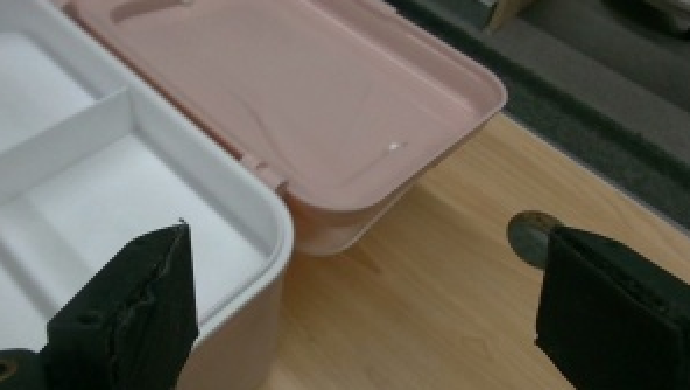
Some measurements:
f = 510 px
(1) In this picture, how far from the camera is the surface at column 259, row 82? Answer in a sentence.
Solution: The distance from the camera to the surface at column 259, row 82 is 0.280 m.
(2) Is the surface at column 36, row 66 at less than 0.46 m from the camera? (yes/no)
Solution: yes
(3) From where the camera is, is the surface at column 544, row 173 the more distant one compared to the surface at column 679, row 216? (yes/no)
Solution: no
